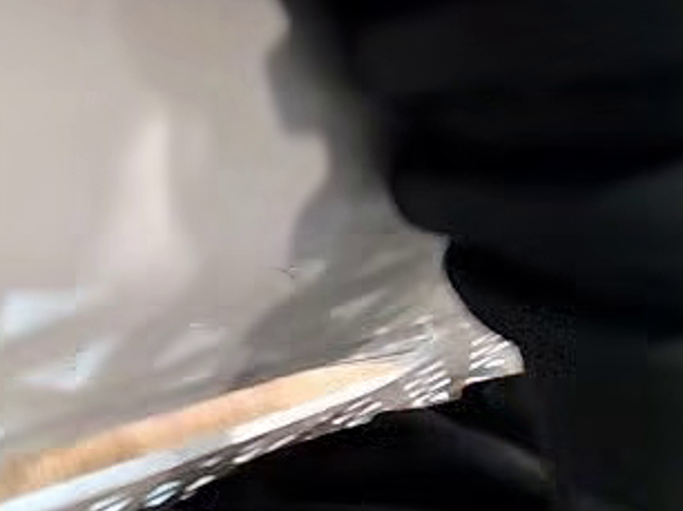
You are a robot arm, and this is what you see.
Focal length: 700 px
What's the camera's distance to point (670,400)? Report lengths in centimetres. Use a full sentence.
Seen from the camera, point (670,400) lies at a depth of 6.7 centimeters.
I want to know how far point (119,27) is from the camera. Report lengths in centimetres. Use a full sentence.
Measured from the camera, point (119,27) is 5.3 centimeters away.
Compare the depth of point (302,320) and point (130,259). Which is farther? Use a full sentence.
Checking point (302,320) against point (130,259), the farther from the camera turns out to be point (302,320).
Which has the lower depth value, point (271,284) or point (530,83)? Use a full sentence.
Point (271,284) and point (530,83) differ in depth, and the closer of them is point (530,83).
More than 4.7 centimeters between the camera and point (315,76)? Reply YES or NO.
YES
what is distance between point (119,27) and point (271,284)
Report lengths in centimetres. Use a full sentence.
The distance from point (119,27) to point (271,284) is 3.8 centimeters.
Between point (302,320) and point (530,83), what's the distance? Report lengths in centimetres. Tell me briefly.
Straight-line distance, point (302,320) to point (530,83): 4.7 centimeters.
